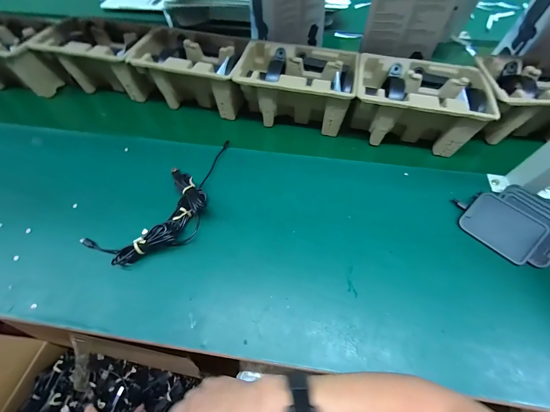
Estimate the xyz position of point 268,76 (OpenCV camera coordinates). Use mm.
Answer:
(-13, -242, 460)

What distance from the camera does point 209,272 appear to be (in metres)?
0.37

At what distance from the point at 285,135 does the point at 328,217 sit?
9.04 inches

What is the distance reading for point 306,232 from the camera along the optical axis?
1.300 ft

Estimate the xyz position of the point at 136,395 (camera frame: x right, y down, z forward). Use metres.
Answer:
(-0.287, 0.393, 0.514)

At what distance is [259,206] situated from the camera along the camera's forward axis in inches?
16.54

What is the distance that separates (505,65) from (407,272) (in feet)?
1.50

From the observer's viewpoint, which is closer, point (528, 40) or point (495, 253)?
point (495, 253)

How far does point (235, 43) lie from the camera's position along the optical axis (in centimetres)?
54.0

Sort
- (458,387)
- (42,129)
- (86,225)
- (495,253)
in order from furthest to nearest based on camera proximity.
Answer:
(86,225)
(42,129)
(495,253)
(458,387)

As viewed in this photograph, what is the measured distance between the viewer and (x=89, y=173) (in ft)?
1.87

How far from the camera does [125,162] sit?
628 millimetres

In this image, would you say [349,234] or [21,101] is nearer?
[349,234]

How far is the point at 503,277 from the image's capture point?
362 mm

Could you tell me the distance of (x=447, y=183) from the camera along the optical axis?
44.3 centimetres

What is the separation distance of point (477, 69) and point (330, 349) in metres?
0.55

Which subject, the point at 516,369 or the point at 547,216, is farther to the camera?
the point at 547,216

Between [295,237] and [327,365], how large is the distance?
0.571 ft

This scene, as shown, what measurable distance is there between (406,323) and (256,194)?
29.0cm

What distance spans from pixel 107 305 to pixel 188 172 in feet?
1.23

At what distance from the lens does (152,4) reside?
2.665 ft

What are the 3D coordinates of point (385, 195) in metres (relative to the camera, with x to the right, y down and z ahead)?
(0.193, -0.018, 0.433)

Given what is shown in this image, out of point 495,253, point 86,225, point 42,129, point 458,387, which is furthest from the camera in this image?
point 86,225
